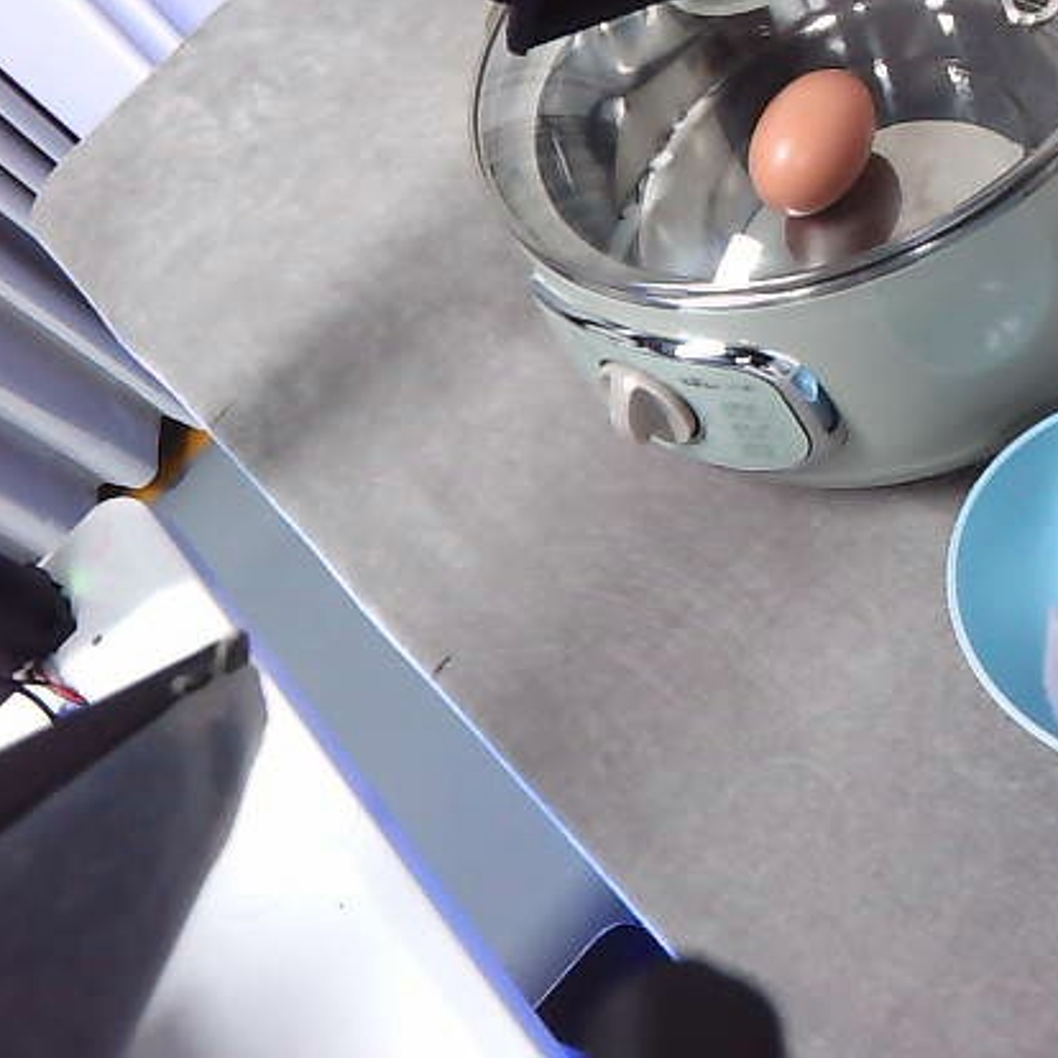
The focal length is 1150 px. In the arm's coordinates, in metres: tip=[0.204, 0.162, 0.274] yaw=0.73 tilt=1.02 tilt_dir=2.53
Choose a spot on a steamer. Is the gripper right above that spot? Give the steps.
Steamer: at (980, 341)
Spot straight below the gripper: (965, 1018)
Gap right in the picture ~ 0.041 m
Gap up in the picture ~ 0.166 m
Picture right, in the arm's axes = (cos(yaw), sin(yaw)) = (cos(0.73), sin(0.73)) = (0.745, 0.667)
Picture up, in the arm's axes = (-sin(yaw), cos(yaw)) = (-0.667, 0.745)
Move = gap right * picture right + gap up * picture up = 0.041 * (0.745, 0.667) + 0.166 * (-0.667, 0.745) = (-0.080, 0.151) m
New position = tip + move = (0.204, 0.162) + (-0.080, 0.151) = (0.124, 0.313) m
Length of the move = sqrt((-0.080)**2 + 0.151**2) = 0.171 m
Lined up (within 0.02 m)? 0.171 >= 0.02, so no
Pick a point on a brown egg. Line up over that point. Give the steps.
Brown egg: at (811, 139)
Spot straight below the gripper: (965, 1018)
Gap right in the picture ~ -0.004 m
Gap up in the picture ~ 0.275 m
Picture right, in the arm's axes = (cos(yaw), sin(yaw)) = (cos(0.73), sin(0.73)) = (0.745, 0.667)
Picture up, in the arm's axes = (-sin(yaw), cos(yaw)) = (-0.667, 0.745)
Move = gap right * picture right + gap up * picture up = -0.004 * (0.745, 0.667) + 0.275 * (-0.667, 0.745) = (-0.186, 0.202) m
New position = tip + move = (0.204, 0.162) + (-0.186, 0.202) = (0.018, 0.364) m
Length of the move = sqrt((-0.186)**2 + 0.202**2) = 0.275 m
Lined up before moving (within 0.02 m)? 0.275 >= 0.02, so no
